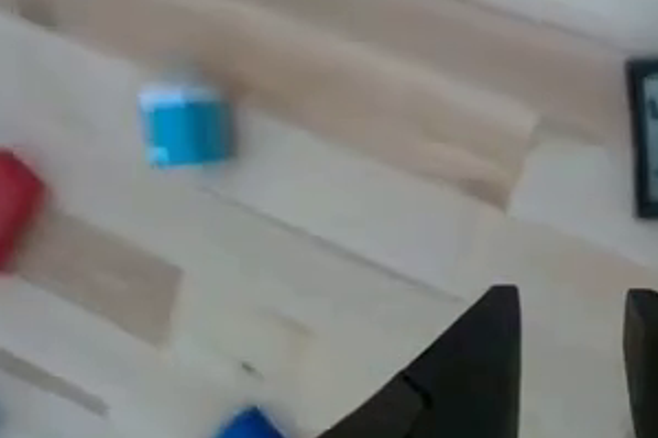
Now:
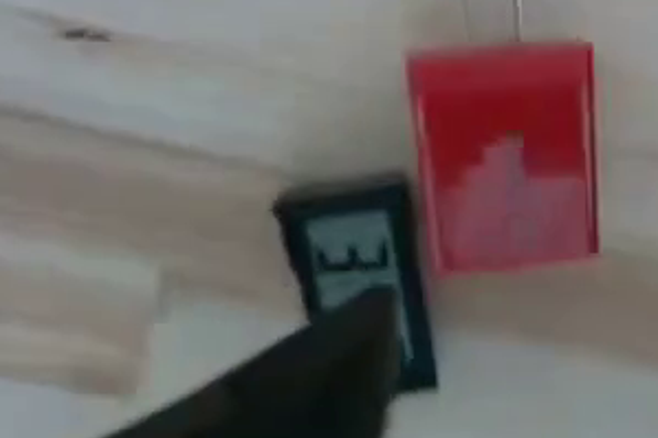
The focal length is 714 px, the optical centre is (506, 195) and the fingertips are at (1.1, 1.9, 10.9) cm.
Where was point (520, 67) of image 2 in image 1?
out of view
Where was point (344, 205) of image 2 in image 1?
out of view
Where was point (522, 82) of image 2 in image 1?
out of view
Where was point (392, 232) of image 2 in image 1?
out of view
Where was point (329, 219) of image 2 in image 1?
out of view
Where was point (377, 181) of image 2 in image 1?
out of view
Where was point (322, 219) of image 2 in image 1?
[656, 75]
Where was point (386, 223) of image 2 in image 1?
out of view
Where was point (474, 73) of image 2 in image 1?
out of view
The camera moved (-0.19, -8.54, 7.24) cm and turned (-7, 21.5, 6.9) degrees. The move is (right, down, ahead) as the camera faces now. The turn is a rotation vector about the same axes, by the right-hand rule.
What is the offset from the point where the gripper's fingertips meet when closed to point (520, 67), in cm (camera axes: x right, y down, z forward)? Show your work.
Same point in image 1: out of view, so can't triangulate
Depth by eye ≈ 16.3 cm
Right of the camera = (x - centre x) * depth / focal length = (520 - 506) * 16.3 / 714 = 0.3 cm
Down from the camera = (y - centre y) * depth / focal length = (67 - 195) * 16.3 / 714 = -2.9 cm
Offset = (right, down, depth) - fingertips = (0.3, -2.9, 16.3) - (1.1, 1.9, 10.9) = (-0.8, -4.8, 5.4) cm
Would the fingertips close on that exact spot? no
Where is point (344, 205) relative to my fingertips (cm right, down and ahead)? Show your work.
Same point in image 1: out of view, so can't triangulate
Depth by eye ≈ 19.0 cm
Right of the camera = (x - centre x) * depth / focal length = (344 - 506) * 19.0 / 714 = -4.3 cm
Down from the camera = (y - centre y) * depth / focal length = (205 - 195) * 19.0 / 714 = 0.3 cm
Offset = (right, down, depth) - fingertips = (-4.3, 0.3, 19.0) - (1.1, 1.9, 10.9) = (-5.4, -1.6, 8.1) cm
Would the fingertips close on that exact spot? no
